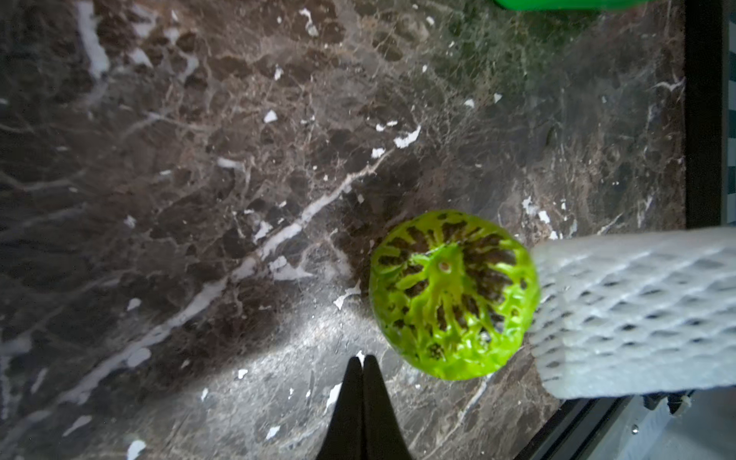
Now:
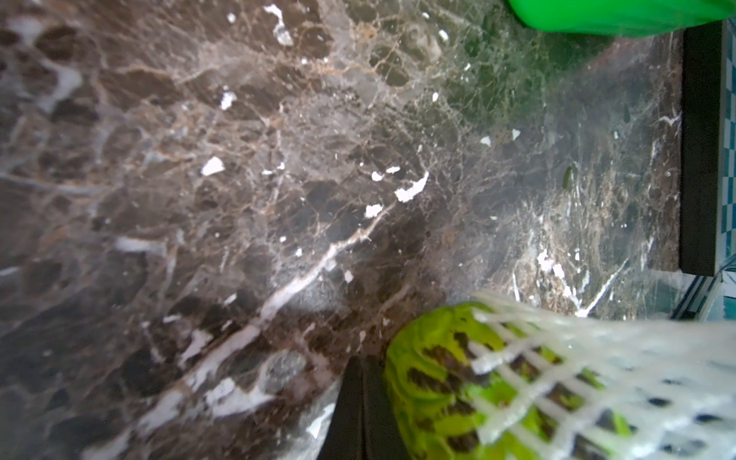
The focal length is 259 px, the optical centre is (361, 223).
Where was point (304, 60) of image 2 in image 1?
[326, 45]
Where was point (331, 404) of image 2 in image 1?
[350, 288]
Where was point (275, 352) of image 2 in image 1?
[311, 244]
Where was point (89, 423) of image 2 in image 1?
[206, 268]
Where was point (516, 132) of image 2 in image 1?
[498, 96]
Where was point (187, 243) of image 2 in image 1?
[256, 165]
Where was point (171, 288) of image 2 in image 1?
[248, 192]
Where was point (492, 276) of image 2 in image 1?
[478, 212]
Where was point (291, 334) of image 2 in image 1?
[322, 233]
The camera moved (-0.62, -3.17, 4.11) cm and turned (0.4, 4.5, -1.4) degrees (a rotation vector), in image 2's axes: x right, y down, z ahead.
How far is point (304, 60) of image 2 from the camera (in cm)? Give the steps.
Same point in image 1: (326, 45)
Lens distortion: small, but non-square pixels can throw off triangulation
Depth ~ 9.2 cm
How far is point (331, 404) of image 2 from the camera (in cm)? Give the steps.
Same point in image 1: (350, 288)
Lens distortion: small, but non-square pixels can throw off triangulation
Depth ~ 10.1 cm
